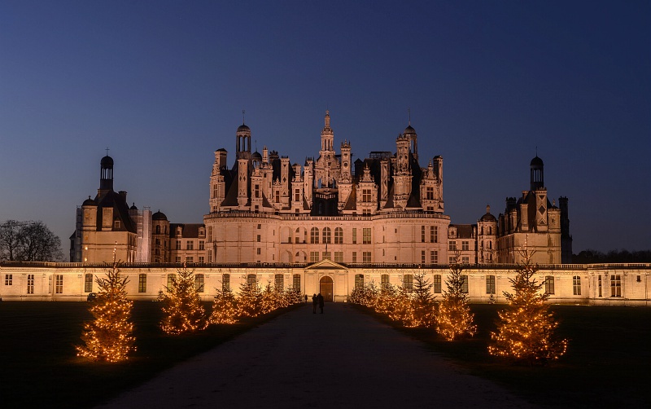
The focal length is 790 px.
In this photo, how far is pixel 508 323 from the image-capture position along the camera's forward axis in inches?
993

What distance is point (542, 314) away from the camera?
24.7 metres

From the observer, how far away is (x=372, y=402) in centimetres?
1814

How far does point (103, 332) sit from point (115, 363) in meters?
1.11

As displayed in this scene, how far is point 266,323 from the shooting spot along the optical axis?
161 ft

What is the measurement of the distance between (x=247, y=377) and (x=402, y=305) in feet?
103

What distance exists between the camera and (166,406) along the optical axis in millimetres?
17922

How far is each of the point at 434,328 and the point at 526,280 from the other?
1871 cm

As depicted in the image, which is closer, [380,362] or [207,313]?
[380,362]

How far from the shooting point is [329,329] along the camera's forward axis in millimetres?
42438

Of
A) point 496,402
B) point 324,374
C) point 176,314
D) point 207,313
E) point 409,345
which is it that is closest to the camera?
point 496,402

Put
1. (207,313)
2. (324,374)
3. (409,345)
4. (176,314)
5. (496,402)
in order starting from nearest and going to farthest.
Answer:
(496,402) < (324,374) < (409,345) < (176,314) < (207,313)

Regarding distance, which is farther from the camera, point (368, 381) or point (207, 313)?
point (207, 313)

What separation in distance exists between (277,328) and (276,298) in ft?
93.0

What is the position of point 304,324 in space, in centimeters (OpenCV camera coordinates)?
(-123, 709, 4675)

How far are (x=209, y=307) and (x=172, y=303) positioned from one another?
35160mm

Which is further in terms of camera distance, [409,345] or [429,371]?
[409,345]

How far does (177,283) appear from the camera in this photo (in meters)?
39.1

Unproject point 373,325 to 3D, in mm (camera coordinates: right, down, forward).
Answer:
(2838, 7083, 46406)

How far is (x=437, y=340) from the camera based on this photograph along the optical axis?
35.2 meters

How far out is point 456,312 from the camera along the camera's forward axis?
3616 cm

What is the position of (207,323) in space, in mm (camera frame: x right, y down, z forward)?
(-6261, 6348, 42156)

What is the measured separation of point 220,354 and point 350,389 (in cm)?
1002
